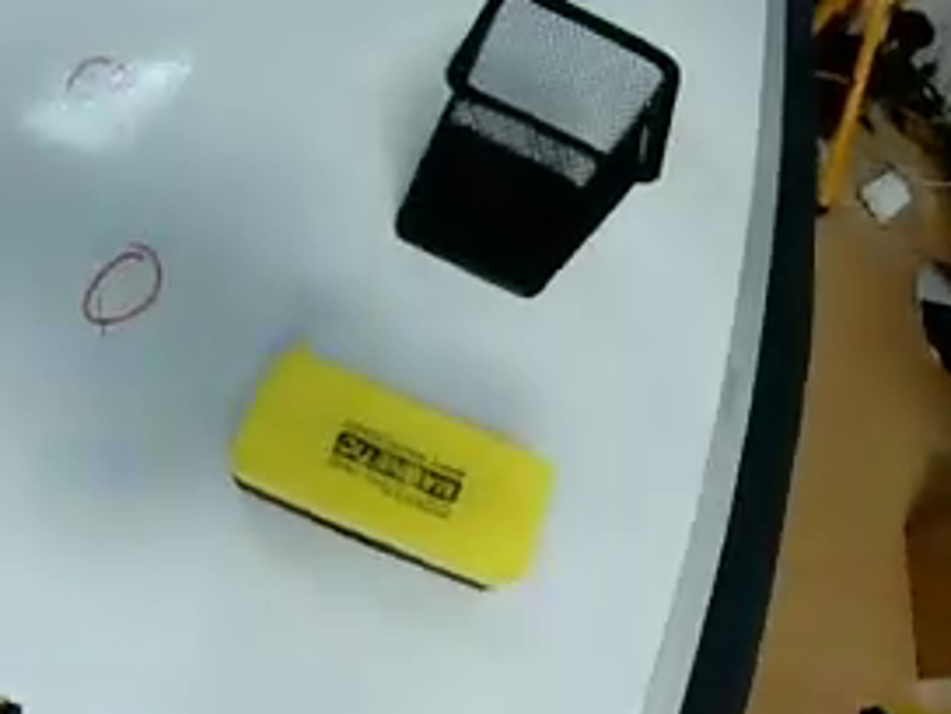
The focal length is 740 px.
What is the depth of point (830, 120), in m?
1.57
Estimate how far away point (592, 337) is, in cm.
32.1
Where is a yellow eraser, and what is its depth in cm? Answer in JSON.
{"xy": [365, 460], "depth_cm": 25.0}
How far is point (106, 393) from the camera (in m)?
0.26
